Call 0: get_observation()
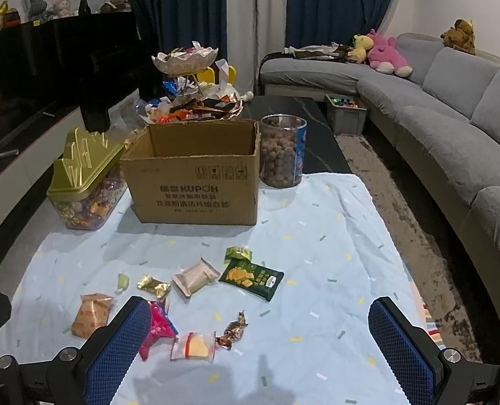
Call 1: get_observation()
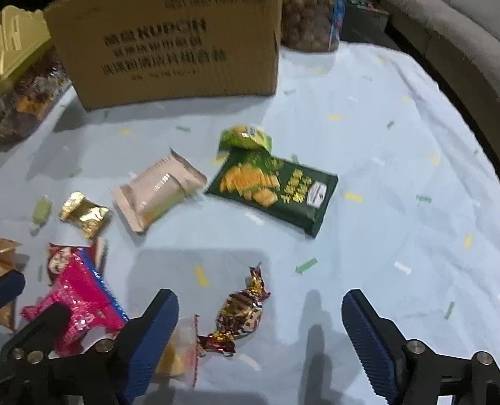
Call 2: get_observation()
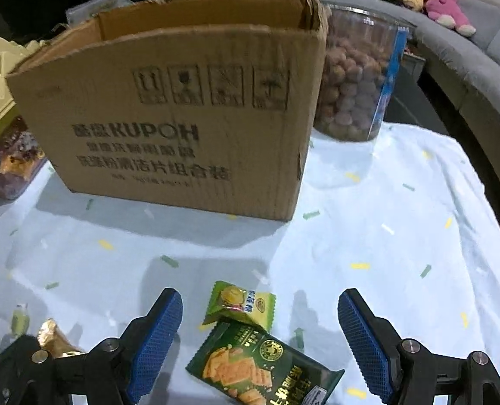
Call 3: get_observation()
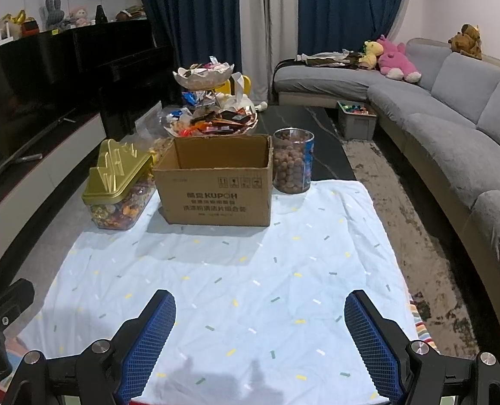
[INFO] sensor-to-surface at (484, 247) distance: 64.1 cm
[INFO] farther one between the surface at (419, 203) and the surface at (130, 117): the surface at (130, 117)
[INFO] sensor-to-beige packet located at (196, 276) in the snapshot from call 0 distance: 37.6 cm
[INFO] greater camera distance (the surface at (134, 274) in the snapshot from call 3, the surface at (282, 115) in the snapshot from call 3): the surface at (282, 115) in the snapshot from call 3
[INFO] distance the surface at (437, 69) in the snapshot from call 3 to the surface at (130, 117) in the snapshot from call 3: 269.1 cm
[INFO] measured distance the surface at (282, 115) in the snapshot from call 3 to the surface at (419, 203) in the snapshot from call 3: 84.7 cm
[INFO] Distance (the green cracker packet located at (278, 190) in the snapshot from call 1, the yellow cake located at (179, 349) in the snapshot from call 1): 12.1 cm
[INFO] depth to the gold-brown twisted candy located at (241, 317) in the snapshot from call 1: 13.3 cm
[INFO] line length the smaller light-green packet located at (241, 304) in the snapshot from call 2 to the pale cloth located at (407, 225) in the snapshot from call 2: 16.3 cm
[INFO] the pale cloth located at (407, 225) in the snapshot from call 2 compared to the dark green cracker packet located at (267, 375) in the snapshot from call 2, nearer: the dark green cracker packet
